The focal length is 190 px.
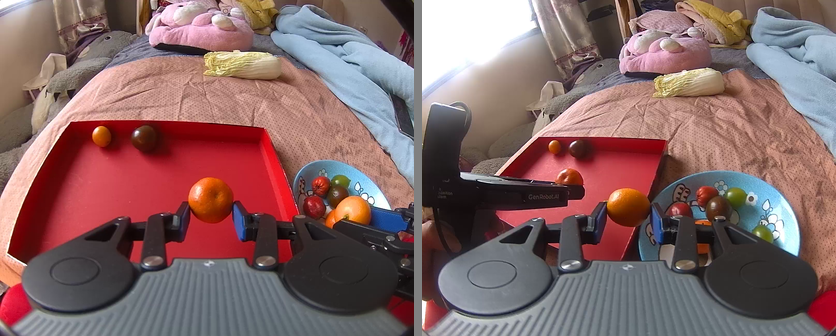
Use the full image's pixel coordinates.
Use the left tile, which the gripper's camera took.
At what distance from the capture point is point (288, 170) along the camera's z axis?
0.29 meters

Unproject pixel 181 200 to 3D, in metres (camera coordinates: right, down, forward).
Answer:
(-0.035, 0.051, 0.231)

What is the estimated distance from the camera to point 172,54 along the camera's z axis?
56.5cm

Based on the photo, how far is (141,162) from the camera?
263 millimetres

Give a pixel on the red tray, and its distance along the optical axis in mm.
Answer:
(90, 194), 215 mm

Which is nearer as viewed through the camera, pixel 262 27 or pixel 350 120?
pixel 350 120

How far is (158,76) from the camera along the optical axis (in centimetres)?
44.7

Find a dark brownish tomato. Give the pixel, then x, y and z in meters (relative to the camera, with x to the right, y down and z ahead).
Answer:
(144, 138), at (-0.093, -0.030, 0.259)

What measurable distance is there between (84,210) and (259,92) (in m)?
0.41

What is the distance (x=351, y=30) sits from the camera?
48.3cm

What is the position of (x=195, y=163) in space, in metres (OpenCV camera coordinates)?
(-0.021, 0.006, 0.273)

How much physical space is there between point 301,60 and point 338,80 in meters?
0.23

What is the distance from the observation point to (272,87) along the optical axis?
45.2 centimetres

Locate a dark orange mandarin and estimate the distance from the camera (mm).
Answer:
(210,203), 139 mm

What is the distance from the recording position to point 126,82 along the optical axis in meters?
0.40

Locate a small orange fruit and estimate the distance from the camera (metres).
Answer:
(101, 136), 0.259 metres

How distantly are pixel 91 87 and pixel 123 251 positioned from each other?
1.556 feet

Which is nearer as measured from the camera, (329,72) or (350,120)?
(350,120)

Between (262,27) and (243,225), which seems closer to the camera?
(243,225)

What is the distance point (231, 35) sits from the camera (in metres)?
0.49

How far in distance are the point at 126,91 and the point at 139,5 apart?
113.8cm
